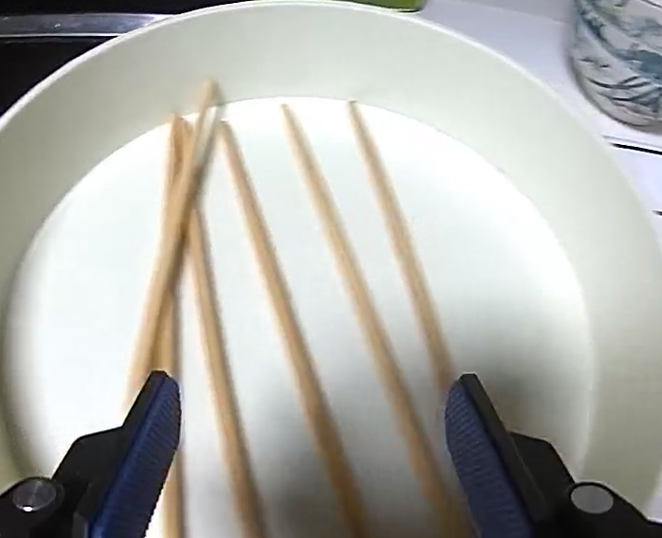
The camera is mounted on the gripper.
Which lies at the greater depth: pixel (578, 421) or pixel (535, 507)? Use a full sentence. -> Of pixel (578, 421) and pixel (535, 507), the one sitting further away is pixel (578, 421).
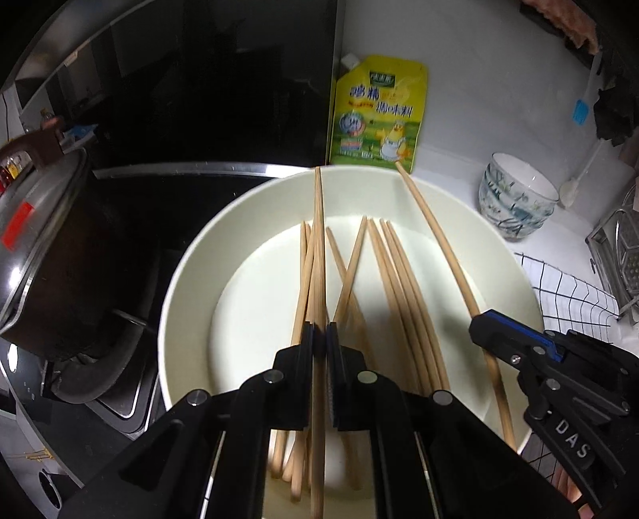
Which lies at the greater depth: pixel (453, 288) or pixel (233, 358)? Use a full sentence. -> Of pixel (453, 288) and pixel (233, 358), the one sitting further away is pixel (453, 288).
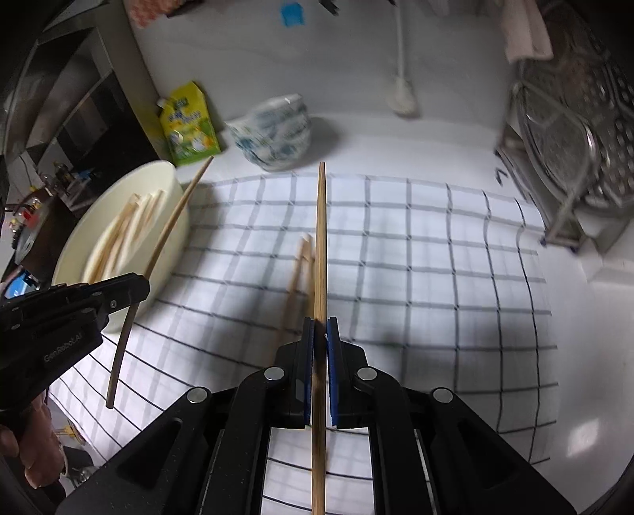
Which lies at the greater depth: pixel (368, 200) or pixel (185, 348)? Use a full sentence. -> Of pixel (368, 200) and pixel (185, 348), the one sitting further away is pixel (368, 200).
